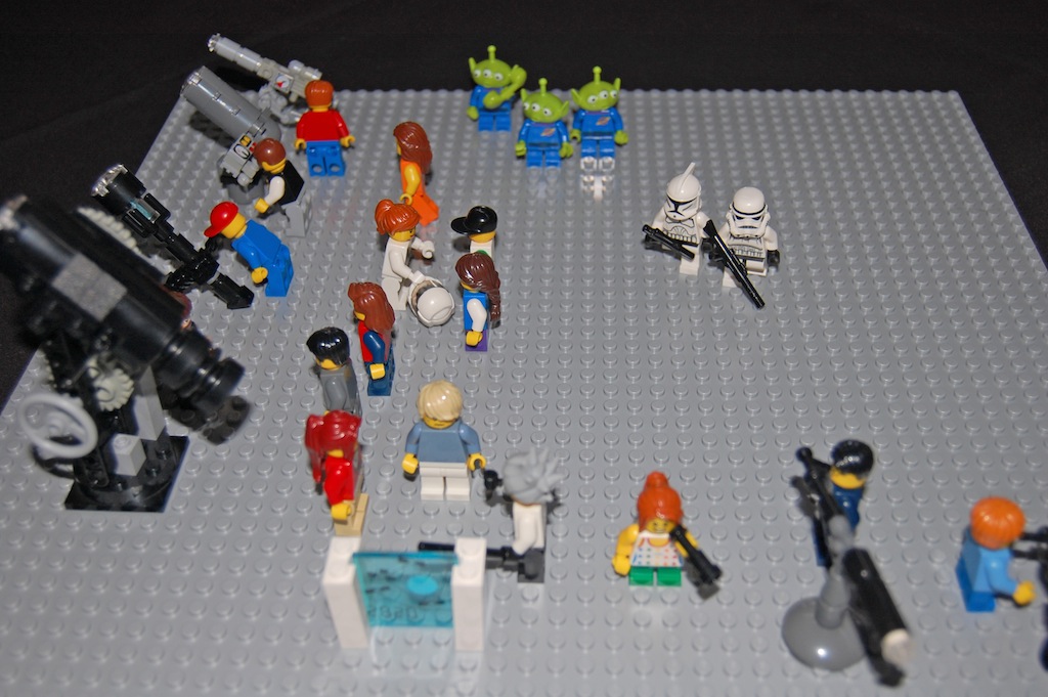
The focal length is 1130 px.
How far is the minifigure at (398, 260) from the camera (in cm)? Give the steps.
Edges: (389, 199), (401, 310)
Real size: about 4.2 cm
Apparent size = sqrt((401 - 389)^2 + (310 - 199)^2) = 112 px
Depth = focal length * real size / apparent size = 1130 * 4.2 / 112 = 42.4 cm
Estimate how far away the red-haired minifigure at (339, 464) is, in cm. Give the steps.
Edges: (330, 411), (339, 533)
Real size: about 3.7 cm
Apparent size = sqrt((339 - 330)^2 + (533 - 411)^2) = 122 px
Depth = focal length * real size / apparent size = 1130 * 3.7 / 122 = 34.3 cm
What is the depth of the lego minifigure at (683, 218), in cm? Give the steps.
Edges: (693, 162), (690, 275)
Real size: about 4.4 cm
Apparent size = sqrt((693 - 690)^2 + (275 - 162)^2) = 113 px
Depth = focal length * real size / apparent size = 1130 * 4.4 / 113 = 44.0 cm
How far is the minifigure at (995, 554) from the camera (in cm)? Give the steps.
Edges: (992, 496), (992, 611)
Real size: about 3.2 cm
Apparent size = 611 - 496 = 115 px
Depth = focal length * real size / apparent size = 1130 * 3.2 / 115 = 31.4 cm
